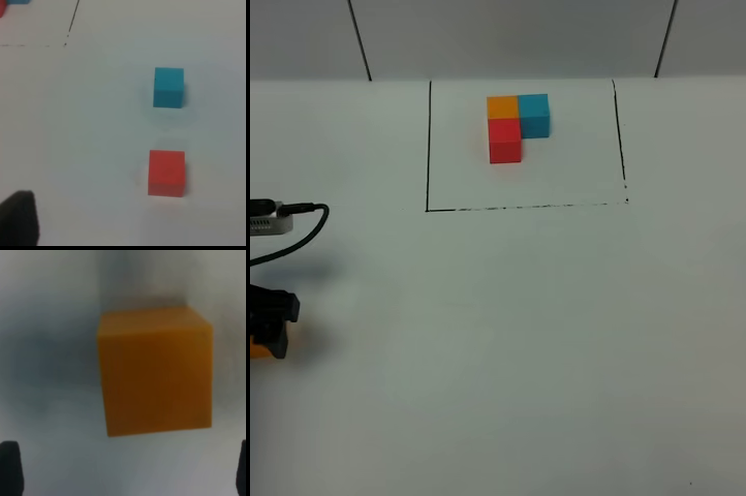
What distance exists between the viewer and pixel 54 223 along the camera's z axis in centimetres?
34.9

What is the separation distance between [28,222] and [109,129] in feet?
1.01

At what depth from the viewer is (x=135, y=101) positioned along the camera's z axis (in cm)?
44.7

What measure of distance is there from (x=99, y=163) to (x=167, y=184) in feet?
0.31

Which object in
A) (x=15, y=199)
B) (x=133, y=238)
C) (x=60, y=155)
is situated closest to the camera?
(x=15, y=199)

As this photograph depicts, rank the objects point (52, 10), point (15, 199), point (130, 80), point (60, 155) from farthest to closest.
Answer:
1. point (52, 10)
2. point (130, 80)
3. point (60, 155)
4. point (15, 199)

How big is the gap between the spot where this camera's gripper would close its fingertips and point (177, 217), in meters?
0.24

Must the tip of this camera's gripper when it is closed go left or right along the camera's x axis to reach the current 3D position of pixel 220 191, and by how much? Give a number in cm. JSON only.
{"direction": "right", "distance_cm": 10.7}

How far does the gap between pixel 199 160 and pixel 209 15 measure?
0.30 m

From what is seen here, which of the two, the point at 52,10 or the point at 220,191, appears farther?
the point at 52,10

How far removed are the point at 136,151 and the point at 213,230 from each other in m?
0.13

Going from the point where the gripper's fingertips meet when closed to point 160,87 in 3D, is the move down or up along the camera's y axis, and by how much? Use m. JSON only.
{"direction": "up", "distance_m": 0.077}

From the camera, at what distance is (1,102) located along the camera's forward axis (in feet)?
1.49

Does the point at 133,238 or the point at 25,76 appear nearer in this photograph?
the point at 133,238

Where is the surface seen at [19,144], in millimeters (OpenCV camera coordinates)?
(-133, 28, 410)

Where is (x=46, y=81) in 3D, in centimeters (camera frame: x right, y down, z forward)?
(-11.5, -6.2, 47.5)

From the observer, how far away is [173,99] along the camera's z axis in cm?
42.4

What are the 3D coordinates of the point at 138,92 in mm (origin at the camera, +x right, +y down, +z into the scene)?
(22, -45, 457)

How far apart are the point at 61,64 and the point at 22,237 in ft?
1.36

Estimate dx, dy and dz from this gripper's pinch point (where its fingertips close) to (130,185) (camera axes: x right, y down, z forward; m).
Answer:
(0.002, 0.045, 0.251)

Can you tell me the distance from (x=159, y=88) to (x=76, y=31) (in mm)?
214

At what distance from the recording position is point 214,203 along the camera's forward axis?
355 millimetres

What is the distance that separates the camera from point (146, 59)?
0.50m

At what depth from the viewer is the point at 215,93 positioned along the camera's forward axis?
45.1 cm

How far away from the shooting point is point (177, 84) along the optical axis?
41.5 centimetres

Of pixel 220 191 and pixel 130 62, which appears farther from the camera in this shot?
pixel 130 62

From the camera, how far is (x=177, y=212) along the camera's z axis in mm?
350
